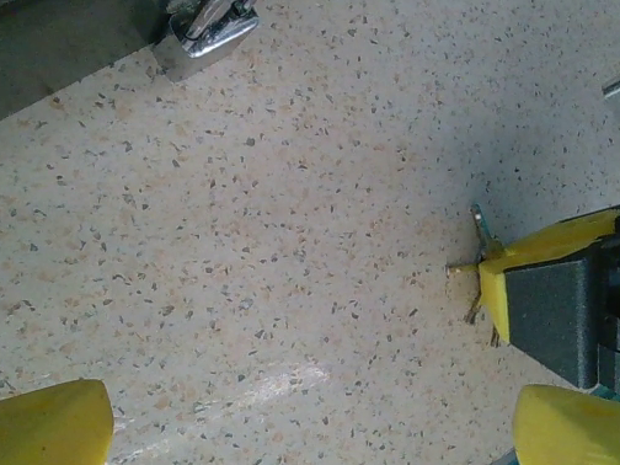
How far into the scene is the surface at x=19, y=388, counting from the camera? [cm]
14.7 cm

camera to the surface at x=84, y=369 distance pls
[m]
0.156 m

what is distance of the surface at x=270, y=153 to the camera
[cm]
19.0 cm

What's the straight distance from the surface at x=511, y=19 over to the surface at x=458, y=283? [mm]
149 mm

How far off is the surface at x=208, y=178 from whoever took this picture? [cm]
17.8 cm

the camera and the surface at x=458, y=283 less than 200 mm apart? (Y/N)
N

